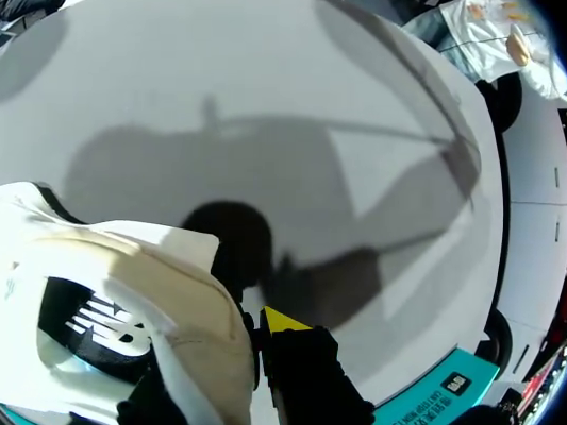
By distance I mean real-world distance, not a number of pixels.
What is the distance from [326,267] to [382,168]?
0.112m

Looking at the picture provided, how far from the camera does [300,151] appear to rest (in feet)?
0.575

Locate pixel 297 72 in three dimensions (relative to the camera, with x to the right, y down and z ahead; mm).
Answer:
(16, -126, 175)

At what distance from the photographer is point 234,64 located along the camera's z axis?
0.512 feet

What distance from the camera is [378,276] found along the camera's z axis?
0.206 m

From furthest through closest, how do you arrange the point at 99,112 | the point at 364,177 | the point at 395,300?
the point at 395,300 → the point at 364,177 → the point at 99,112

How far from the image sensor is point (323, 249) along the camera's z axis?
18.3 centimetres

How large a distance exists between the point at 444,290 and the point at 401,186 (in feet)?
0.627

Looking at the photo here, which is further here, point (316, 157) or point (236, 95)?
point (316, 157)

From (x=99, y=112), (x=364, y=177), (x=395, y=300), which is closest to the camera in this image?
(x=99, y=112)

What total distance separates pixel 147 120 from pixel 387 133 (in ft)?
0.734

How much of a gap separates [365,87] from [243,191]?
0.569ft

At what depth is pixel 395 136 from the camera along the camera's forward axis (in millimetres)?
215

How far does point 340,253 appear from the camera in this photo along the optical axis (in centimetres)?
18.9

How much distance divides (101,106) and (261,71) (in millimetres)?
135

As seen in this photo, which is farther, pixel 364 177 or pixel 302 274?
pixel 364 177

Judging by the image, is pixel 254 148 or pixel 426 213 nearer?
pixel 254 148

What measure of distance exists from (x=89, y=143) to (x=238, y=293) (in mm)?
166

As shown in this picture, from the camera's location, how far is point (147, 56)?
130 mm

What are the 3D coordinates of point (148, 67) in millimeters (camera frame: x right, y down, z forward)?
(-104, -123, 131)

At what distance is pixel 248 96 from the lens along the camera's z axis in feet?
0.526

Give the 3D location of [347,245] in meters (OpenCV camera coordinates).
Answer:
(0.057, 0.029, 0.191)

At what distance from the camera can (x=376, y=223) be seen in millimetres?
203
